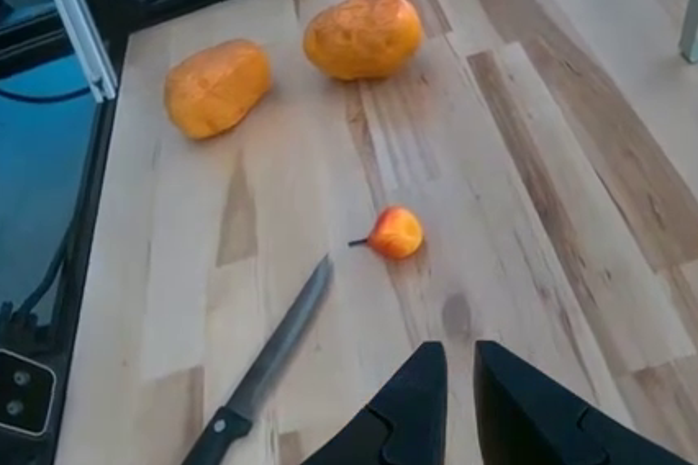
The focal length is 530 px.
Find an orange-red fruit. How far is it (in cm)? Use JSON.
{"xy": [395, 238], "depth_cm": 31.4}
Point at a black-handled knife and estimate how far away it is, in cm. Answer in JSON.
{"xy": [228, 426], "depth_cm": 28.6}
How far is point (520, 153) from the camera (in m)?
0.357
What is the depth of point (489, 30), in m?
0.435
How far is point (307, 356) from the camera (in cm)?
31.0
